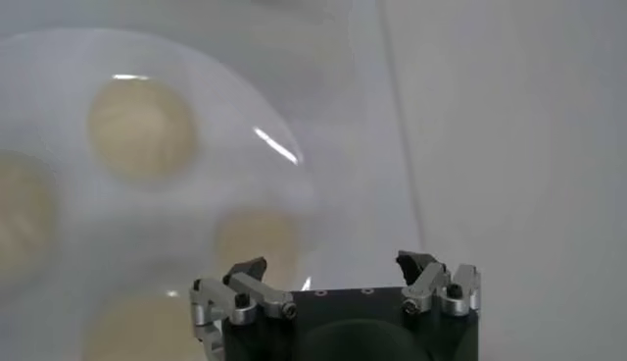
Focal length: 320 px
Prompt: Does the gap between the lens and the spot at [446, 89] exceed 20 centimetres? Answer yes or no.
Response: yes

